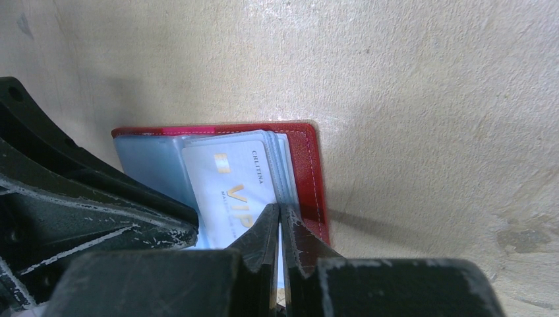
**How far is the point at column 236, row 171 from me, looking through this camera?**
6.1 inches.

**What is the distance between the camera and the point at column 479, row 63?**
3.7 inches.

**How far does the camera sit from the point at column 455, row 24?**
3.7 inches.

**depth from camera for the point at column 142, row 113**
7.3 inches.

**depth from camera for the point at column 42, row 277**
5.4 inches.

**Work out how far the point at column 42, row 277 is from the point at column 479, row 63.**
8.2 inches.

